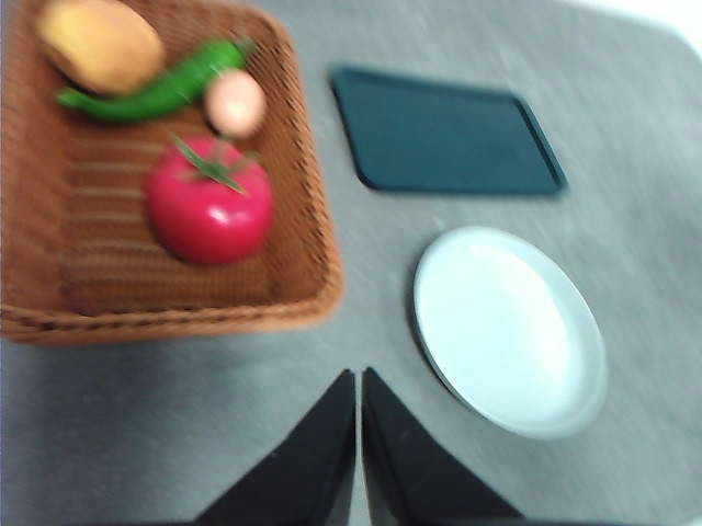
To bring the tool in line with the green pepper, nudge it left.
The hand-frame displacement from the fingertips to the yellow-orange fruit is 0.17 m to the left, 0.09 m up and 0.25 m forward.
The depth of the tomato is 0.30 m.
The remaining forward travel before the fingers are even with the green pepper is 0.30 m.
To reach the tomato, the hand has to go left.
